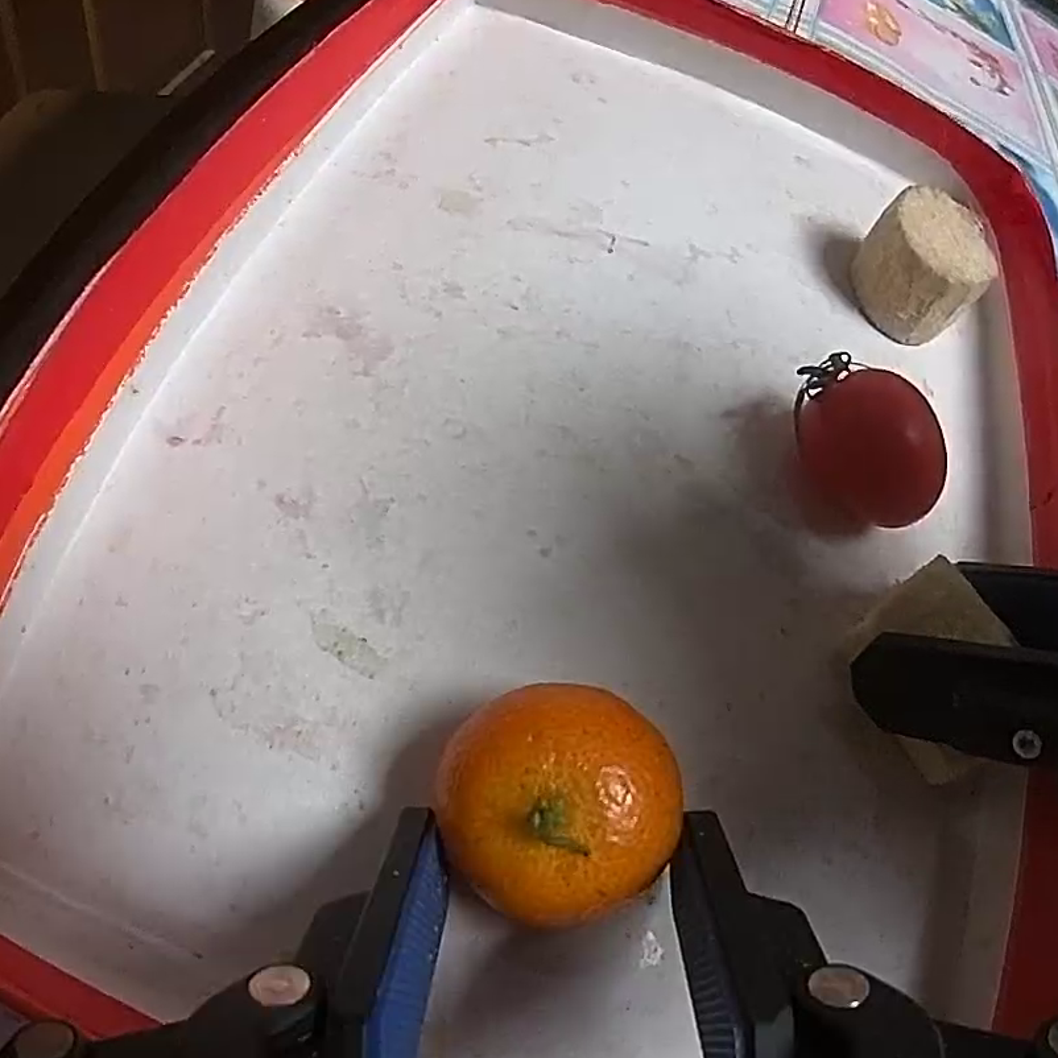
Prompt: Tell me the width of the orange in the real world. Report lengths in cm. Leave out the unit.
Response: 3.4

Prompt: Tell me the distance from the viewpoint to the tray at (417,417). Report lengths in cm. Leave out the unit.
Response: 15.3

Prompt: Which of the tomato and the orange is at the greater distance from the camera?
Response: tomato

